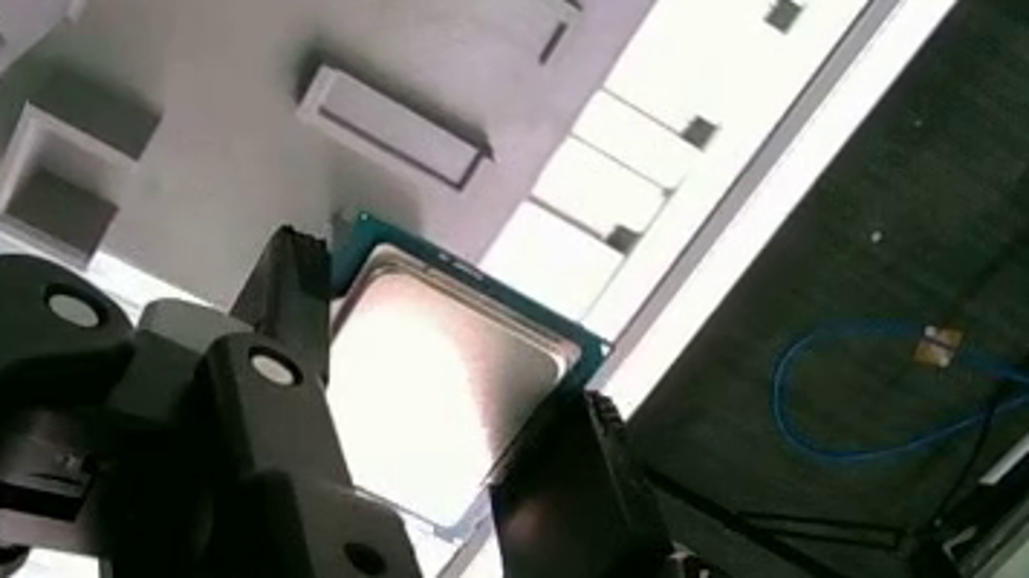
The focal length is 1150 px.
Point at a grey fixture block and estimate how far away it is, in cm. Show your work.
Position in the image: (342, 105)
Opposite edges: (307, 88), (475, 177)
Span in the image = √((475 - 307)² + (177 - 88)²) = 190 px
Real span ≈ 5.6 cm
Depth = focal length · real span / span in the image = 1150 · 5.6 / 190 = 33.9 cm
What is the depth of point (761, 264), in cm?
129.2
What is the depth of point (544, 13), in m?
0.315
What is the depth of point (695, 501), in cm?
139.7
